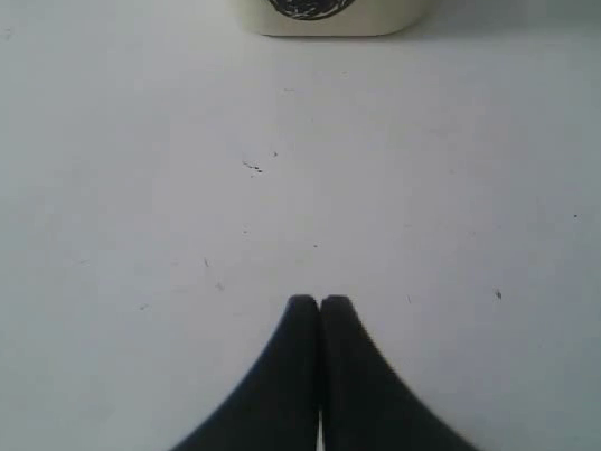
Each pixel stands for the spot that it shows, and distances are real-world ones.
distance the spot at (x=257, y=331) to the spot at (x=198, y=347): 0.03 m
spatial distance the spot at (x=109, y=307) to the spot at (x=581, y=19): 0.38 m
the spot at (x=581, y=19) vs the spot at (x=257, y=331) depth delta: 0.15 m
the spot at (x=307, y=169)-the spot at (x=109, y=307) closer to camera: The spot at (x=109, y=307)
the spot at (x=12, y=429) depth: 0.23 m
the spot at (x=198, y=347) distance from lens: 0.25 m
